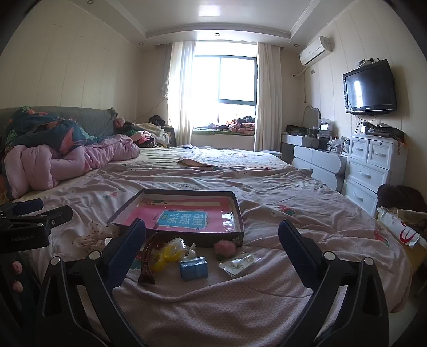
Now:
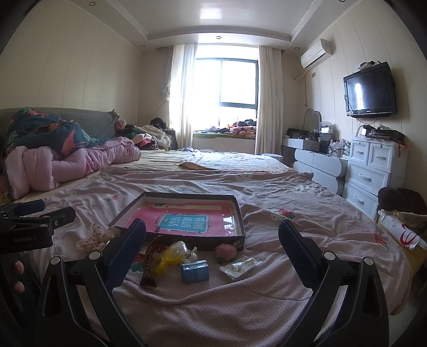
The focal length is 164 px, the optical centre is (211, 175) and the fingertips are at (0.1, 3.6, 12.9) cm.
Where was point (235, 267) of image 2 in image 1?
[234, 264]
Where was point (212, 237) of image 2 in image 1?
[211, 233]
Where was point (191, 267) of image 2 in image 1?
[190, 264]
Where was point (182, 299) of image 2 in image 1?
[181, 296]
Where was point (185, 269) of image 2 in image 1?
[184, 266]
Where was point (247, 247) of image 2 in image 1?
[246, 243]
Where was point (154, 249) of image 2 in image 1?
[152, 246]
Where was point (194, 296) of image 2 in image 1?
[193, 293]
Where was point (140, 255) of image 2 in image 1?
[139, 252]
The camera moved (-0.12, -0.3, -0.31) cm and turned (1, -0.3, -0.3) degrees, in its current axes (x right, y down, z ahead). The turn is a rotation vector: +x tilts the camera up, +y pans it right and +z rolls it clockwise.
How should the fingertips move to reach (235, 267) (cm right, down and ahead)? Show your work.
Match in image 1: (234, 264)
Lens distortion: too large to triangulate
Depth ≈ 24.2 cm
Right of the camera ≈ 4.0 cm
Down from the camera ≈ 15.5 cm
From the fingertips = (right, down, depth) - fingertips = (4.0, 15.5, 24.2) - (0.1, 3.6, 12.9) = (3.9, 11.9, 11.3) cm
Between the fingers? no
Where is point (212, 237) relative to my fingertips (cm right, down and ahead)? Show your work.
Match in image 1: (211, 233)
Lens distortion: small
With the camera's turn undone = (211, 233) rotated by (-1, 0.3, 0.3) degrees = (212, 236)
Disparity in y = 236 - 237 = -1 px, too small to triangulate
Depth ≈ 29.8 cm
Right of the camera ≈ 0.2 cm
Down from the camera ≈ 11.8 cm
From the fingertips = (right, down, depth) - fingertips = (0.2, 11.8, 29.8) - (0.1, 3.6, 12.9) = (0.1, 8.2, 16.9) cm
Between the fingers? no
